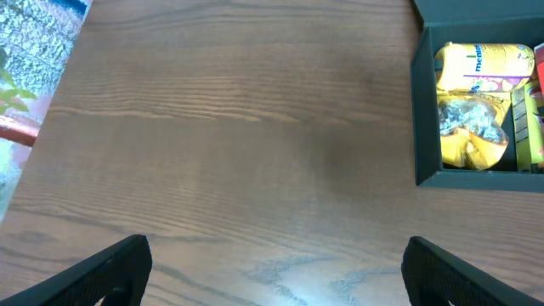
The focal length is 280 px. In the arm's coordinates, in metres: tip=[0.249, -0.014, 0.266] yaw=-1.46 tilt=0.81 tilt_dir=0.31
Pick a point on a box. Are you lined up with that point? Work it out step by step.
Box: at (484, 21)
Spot straight below the gripper: (318, 249)
Offset right in the image ≈ 0.207 m
Offset up in the image ≈ 0.247 m
Image right, in the arm's axes = (cos(yaw), sin(yaw)) = (cos(-1.46), sin(-1.46)) = (0.111, -0.994)
Image up, in the arm's axes = (-sin(yaw), cos(yaw)) = (0.994, 0.111)
Move = offset right × image right + offset up × image up = 0.207 × (0.111, -0.994) + 0.247 × (0.994, 0.111) = (0.268, -0.178) m
Target = tip + move = (0.249, -0.014) + (0.268, -0.178) = (0.517, -0.192) m
Length of the move = √(0.268² + (-0.178)²) = 0.322 m
Lined up (within 0.02 m)? 0.322 ≥ 0.02, so no
